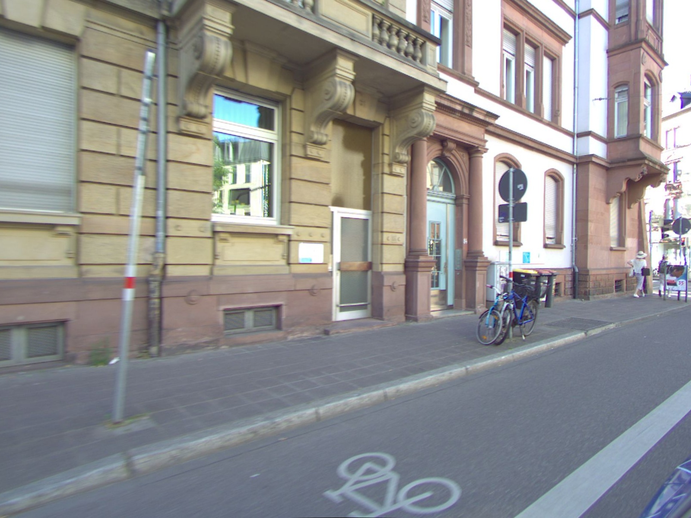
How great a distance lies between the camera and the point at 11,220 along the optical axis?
4913 millimetres

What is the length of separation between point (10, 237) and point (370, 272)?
19.2ft

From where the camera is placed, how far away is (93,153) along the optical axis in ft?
17.8

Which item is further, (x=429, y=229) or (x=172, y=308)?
(x=429, y=229)

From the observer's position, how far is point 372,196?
8.84 m

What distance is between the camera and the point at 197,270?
20.3ft

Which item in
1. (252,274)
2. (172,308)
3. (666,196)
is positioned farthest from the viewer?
(666,196)

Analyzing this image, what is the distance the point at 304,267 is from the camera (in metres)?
7.39

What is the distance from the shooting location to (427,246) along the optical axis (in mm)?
10138

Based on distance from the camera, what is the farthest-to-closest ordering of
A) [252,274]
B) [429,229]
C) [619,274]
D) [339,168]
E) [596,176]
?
[619,274] → [596,176] → [429,229] → [339,168] → [252,274]

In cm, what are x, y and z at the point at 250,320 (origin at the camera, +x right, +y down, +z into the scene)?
(-151, 94, 684)

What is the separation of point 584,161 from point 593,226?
219 centimetres

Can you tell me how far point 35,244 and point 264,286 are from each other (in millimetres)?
3006

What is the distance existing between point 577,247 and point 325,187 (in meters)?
11.2

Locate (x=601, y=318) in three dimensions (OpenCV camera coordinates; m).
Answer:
(5.84, 1.31, 9.76)

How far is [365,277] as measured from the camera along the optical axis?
29.0 feet

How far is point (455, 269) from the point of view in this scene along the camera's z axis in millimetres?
10823

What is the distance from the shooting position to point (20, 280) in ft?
16.2

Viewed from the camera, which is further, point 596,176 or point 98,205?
point 596,176

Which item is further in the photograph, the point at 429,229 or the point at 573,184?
the point at 573,184

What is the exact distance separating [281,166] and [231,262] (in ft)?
6.21

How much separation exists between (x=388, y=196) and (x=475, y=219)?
303 cm

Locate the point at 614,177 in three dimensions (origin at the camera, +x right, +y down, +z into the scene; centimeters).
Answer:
(979, -286, 1554)
